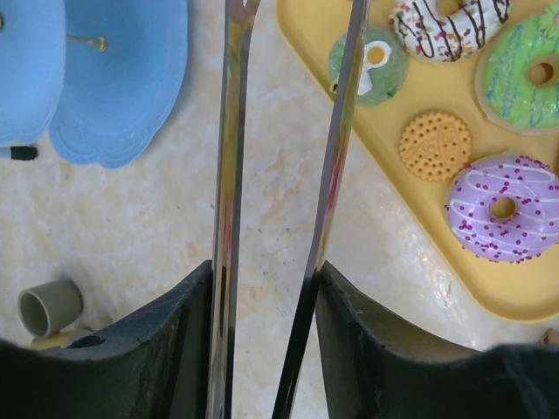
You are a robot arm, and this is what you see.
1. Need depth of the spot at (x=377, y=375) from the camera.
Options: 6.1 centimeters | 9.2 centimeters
6.1 centimeters
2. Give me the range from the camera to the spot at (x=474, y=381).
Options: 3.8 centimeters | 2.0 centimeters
3.8 centimeters
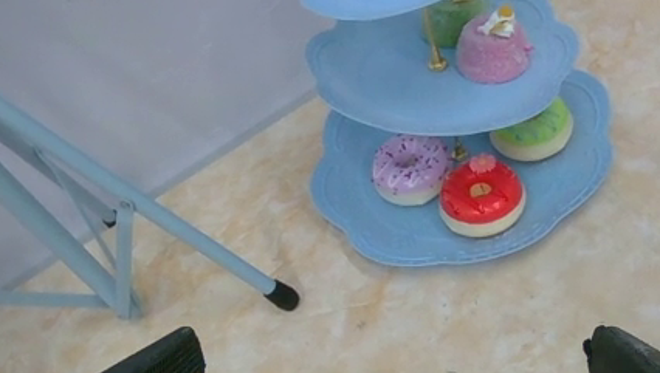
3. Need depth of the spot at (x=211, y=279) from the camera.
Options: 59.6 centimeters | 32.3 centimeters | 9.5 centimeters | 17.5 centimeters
59.6 centimeters
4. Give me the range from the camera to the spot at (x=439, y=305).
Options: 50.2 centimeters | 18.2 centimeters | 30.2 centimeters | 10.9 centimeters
50.2 centimeters
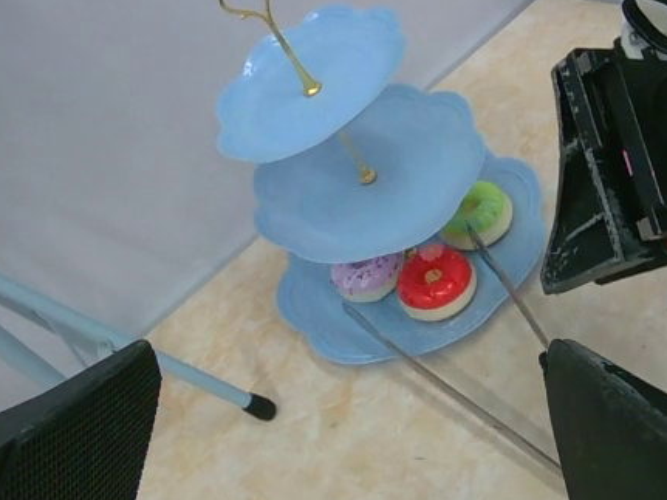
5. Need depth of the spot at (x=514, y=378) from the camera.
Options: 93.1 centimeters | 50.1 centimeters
50.1 centimeters
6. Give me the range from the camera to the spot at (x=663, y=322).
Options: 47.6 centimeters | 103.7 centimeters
47.6 centimeters
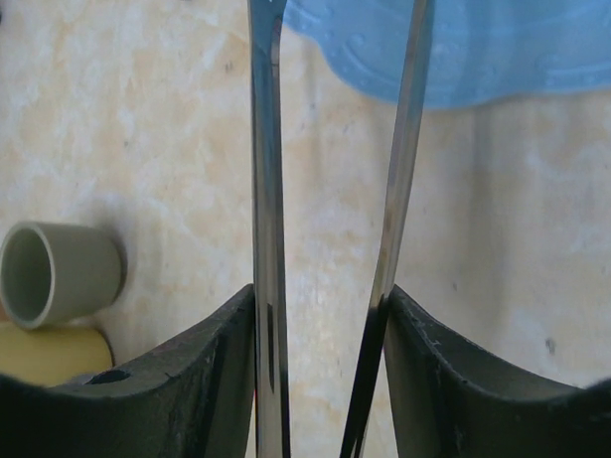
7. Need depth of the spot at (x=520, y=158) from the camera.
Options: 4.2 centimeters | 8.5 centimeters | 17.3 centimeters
17.3 centimeters
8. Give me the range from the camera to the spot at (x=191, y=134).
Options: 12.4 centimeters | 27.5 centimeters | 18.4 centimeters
27.5 centimeters
